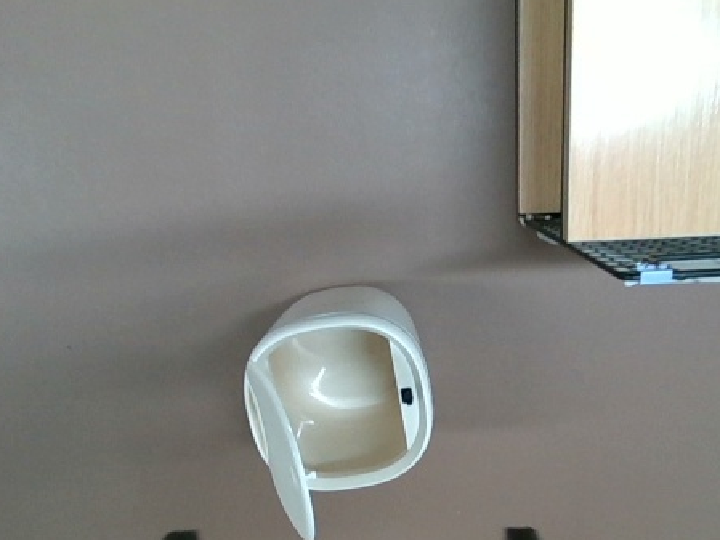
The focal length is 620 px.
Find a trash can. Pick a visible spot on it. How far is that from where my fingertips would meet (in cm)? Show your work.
Where the fingertips would meet: at (358, 532), depth: about 15.5 cm
Trash can: at (414, 383), depth: about 45.0 cm
Forward = object depth - fingertip depth = 45.0 - 15.5 = 29.5 cm
Right of the fingertips: about 2.3 cm
Down from the fingertips: about -0.7 cm
Total distance = sqrt(forward^2 + right^2 + down^2) = sqrt(29.5^2 + 2.3^2 + (-0.7)^2) = 29.6 cm
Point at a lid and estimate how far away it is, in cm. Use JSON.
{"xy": [286, 479], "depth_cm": 43.0}
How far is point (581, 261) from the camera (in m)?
0.558
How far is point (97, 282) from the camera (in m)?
0.561
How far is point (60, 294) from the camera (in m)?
0.564
